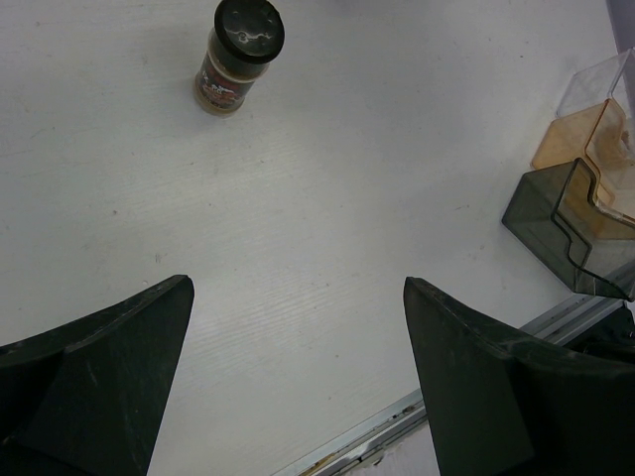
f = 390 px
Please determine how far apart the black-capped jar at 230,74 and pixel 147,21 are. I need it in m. 0.111 metres
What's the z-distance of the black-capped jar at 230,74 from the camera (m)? 0.243 metres
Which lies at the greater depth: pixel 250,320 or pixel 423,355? pixel 250,320
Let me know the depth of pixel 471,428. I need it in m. 0.088 metres
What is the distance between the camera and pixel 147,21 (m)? 0.295 metres
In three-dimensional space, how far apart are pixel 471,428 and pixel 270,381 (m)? 0.260 metres
